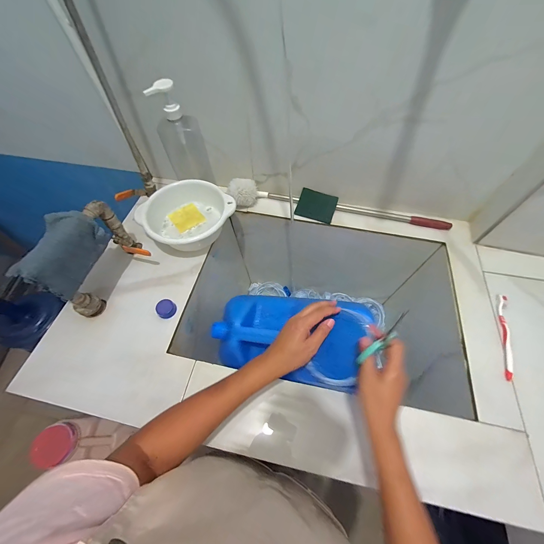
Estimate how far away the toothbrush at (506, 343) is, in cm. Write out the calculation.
Edge pixels: (501, 295), (510, 381)
Actual size across the view: about 17.8 cm
Size in pixels = sqrt((510 - 501)^2 + (381 - 295)^2) = 86 px
Focal length: about 250 px
Distance from the camera = focal length * actual size / size in pixels = 250 * 17.8 / 86 = 51.7 cm
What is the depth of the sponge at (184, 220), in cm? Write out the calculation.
Edge pixels: (173, 225), (199, 210)
Actual size across the view: about 8.0 cm
Size in pixels = sqrt((199 - 173)^2 + (225 - 210)^2) = 30 px
Distance from the camera = focal length * actual size / size in pixels = 250 * 8.0 / 30 = 66.7 cm
